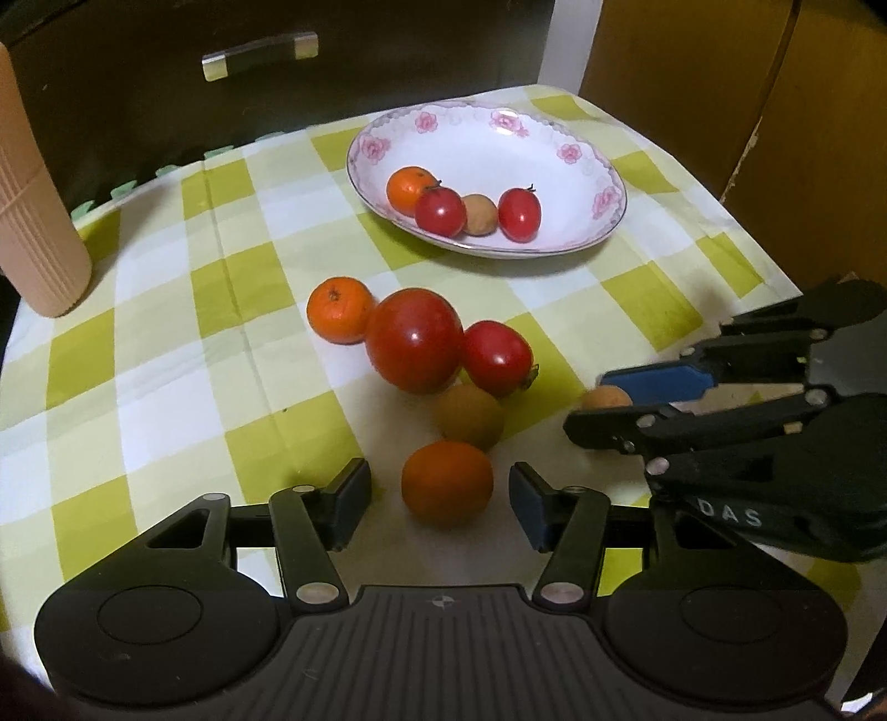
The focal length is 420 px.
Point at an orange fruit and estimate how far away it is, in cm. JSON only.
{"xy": [448, 476], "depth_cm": 14.4}
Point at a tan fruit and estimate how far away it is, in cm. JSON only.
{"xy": [469, 414], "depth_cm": 16.4}
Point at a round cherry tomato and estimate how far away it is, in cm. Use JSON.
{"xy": [414, 331], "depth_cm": 16.3}
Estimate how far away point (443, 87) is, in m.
0.322
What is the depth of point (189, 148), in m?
0.262
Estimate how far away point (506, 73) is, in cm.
32.9
